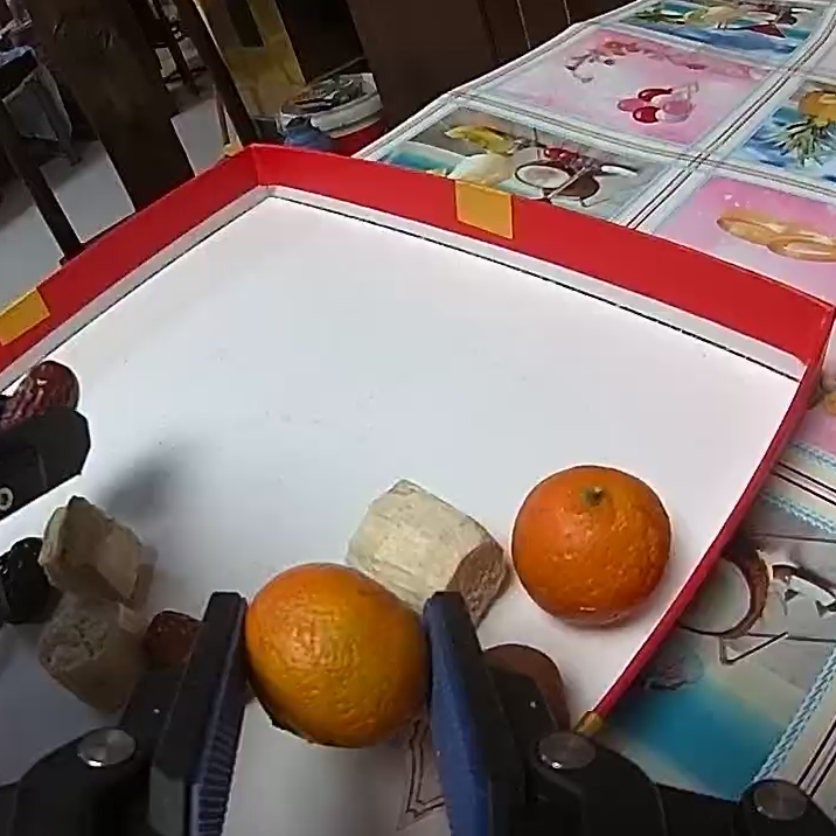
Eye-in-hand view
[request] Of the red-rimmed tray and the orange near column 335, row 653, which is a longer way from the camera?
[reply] the red-rimmed tray
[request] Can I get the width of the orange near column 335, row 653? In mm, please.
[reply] roughly 27 millimeters
